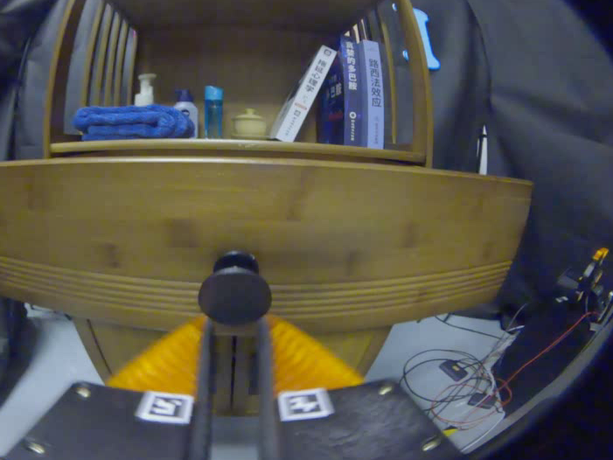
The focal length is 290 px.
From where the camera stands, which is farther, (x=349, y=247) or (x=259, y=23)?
(x=259, y=23)

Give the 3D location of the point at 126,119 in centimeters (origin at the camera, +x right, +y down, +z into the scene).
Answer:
(-24.3, -17.8, 31.2)

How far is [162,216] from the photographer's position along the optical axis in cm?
14.7

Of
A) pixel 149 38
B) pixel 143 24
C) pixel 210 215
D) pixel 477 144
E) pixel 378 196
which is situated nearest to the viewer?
pixel 210 215

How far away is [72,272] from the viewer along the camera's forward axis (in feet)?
0.470

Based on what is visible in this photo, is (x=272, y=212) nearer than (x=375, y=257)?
Yes

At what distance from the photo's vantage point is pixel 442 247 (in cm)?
20.6

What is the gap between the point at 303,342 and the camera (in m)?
0.120

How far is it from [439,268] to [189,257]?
187mm

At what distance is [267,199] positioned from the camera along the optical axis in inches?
6.27

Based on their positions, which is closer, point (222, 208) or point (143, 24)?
point (222, 208)

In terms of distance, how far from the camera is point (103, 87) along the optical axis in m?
0.369

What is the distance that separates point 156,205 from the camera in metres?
0.144

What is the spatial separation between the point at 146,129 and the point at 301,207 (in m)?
0.306

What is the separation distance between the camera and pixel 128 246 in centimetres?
14.7

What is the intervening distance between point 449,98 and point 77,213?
1.077 metres

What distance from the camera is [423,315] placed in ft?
0.745

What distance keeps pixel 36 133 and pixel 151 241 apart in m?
0.718

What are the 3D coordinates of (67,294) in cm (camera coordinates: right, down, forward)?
(-16.1, 5.7, 14.4)

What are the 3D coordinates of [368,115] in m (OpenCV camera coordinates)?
(0.124, -0.233, 0.477)

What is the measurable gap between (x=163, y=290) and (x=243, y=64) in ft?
2.193

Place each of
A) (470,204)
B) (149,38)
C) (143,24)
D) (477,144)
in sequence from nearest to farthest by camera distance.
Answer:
(470,204) → (143,24) → (149,38) → (477,144)

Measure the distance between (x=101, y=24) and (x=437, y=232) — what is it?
25.03 inches
